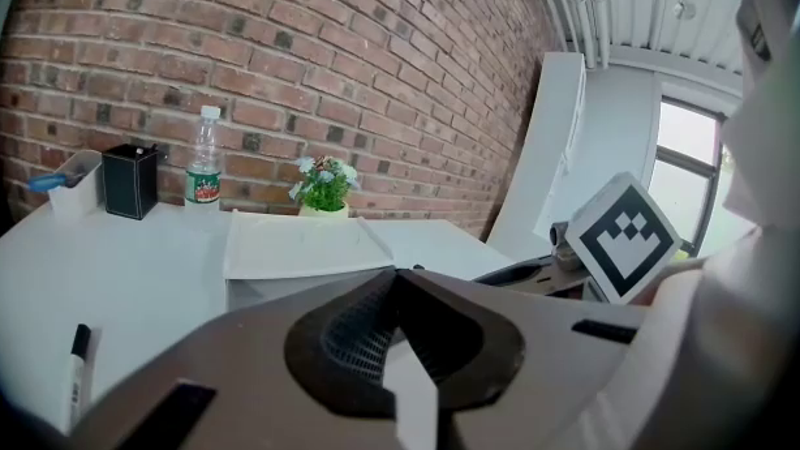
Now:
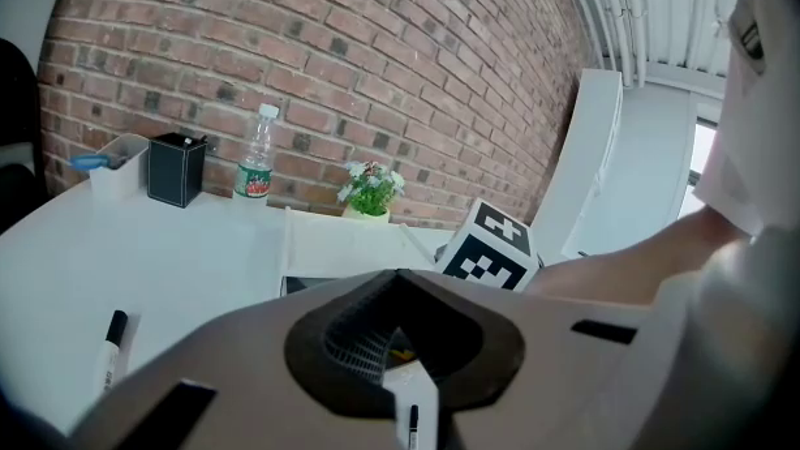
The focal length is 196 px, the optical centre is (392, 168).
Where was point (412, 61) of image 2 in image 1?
[362, 50]
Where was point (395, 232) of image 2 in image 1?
[352, 227]
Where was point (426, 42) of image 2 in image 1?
[376, 30]
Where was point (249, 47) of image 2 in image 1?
[193, 49]
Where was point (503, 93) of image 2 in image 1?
[462, 78]
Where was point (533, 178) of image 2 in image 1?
[500, 161]
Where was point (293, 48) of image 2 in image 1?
[236, 46]
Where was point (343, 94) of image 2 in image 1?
[291, 89]
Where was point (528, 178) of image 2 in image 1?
[494, 162]
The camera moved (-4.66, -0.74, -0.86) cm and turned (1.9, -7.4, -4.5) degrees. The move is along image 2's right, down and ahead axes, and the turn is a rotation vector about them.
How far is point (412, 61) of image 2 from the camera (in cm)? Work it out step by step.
Same point in image 1: (362, 50)
Lens distortion: too large to triangulate
Depth by eye ≈ 49.0 cm
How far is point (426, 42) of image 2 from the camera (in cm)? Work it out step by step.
Same point in image 1: (376, 30)
Lens distortion: too large to triangulate
Depth by eye ≈ 48.8 cm
